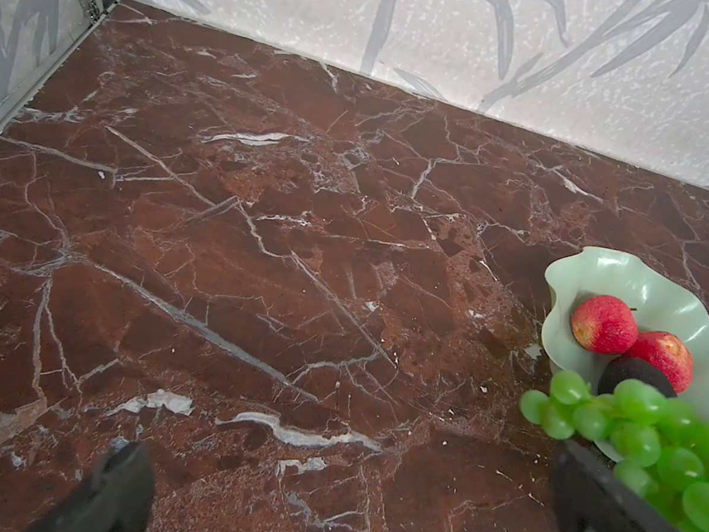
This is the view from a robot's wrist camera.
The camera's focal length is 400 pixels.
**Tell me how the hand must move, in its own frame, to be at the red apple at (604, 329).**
25.5 cm right, 16.5 cm down and 25.0 cm forward

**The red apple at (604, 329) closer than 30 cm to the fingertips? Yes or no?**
no

